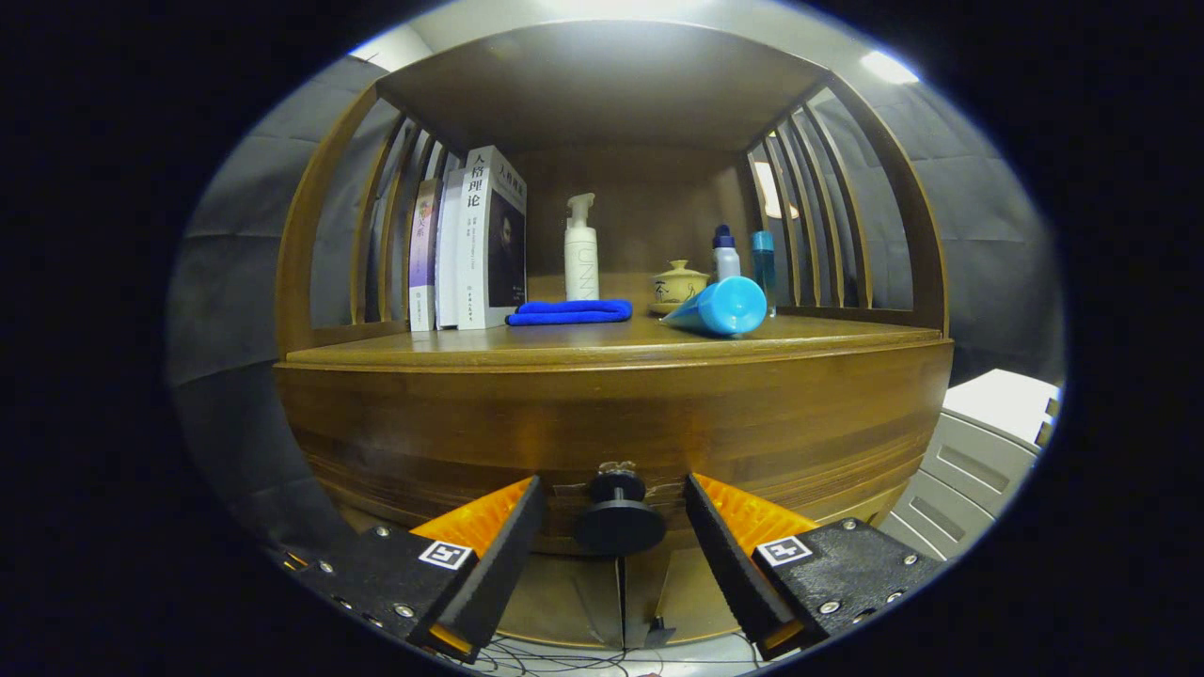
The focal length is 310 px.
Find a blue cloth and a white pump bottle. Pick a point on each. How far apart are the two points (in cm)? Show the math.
Blue cloth: at (575, 311), depth: about 33.2 cm
White pump bottle: at (578, 233), depth: about 36.3 cm
Gap in the image plane: about 12.1 cm
Depth gap = 36.3 - 33.2 = 3.1 cm
Total distance = sqrt(gap in the image plane^2 + depth gap^2) = sqrt(12.1^2 + 3.1^2) = 12.5 cm
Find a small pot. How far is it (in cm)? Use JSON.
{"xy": [679, 283], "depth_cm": 35.8}
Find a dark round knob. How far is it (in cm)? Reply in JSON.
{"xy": [621, 525], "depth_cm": 10.9}
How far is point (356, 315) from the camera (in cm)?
23.3
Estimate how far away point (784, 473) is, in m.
0.140
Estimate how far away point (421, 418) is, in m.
0.136
